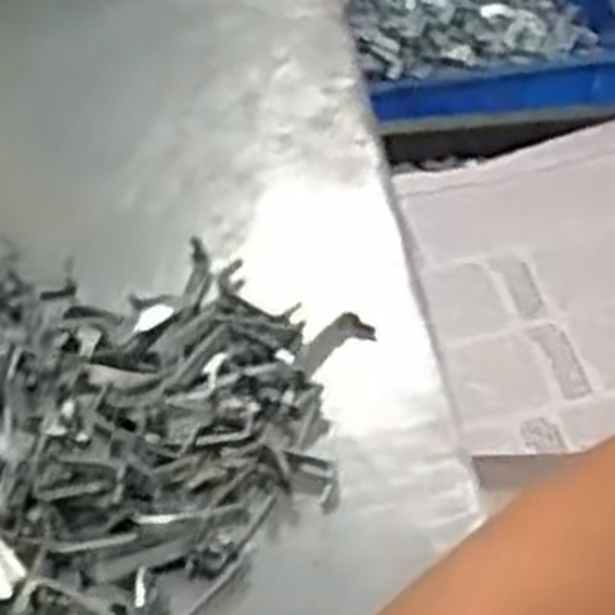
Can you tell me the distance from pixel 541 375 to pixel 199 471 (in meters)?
0.339

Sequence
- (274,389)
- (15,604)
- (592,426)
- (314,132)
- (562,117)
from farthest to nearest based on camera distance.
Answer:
(562,117)
(592,426)
(314,132)
(274,389)
(15,604)

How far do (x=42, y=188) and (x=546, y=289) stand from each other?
312 millimetres

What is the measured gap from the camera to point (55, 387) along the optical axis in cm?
46.9

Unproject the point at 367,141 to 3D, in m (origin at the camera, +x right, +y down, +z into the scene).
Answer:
(0.029, -0.078, 0.610)

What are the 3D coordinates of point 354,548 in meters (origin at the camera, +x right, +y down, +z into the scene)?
(0.017, 0.085, 0.439)

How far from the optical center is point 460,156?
87.6 centimetres

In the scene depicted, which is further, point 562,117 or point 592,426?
point 562,117

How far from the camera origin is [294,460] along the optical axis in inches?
17.96

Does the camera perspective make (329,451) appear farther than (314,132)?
No

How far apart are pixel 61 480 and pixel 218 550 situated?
2.36 inches

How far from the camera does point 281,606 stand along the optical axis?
1.391 ft

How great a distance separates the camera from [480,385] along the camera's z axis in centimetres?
74.1

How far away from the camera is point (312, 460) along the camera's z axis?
458 millimetres

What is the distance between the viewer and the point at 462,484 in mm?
449

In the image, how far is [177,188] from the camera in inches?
23.90

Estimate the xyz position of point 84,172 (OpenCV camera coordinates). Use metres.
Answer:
(-0.108, -0.065, 0.646)

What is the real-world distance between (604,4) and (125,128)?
1.301m

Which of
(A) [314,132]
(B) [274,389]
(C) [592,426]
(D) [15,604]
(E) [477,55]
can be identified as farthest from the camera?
(E) [477,55]

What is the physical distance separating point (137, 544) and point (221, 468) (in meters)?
0.041

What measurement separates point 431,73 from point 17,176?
1042 millimetres

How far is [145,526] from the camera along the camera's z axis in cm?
43.8
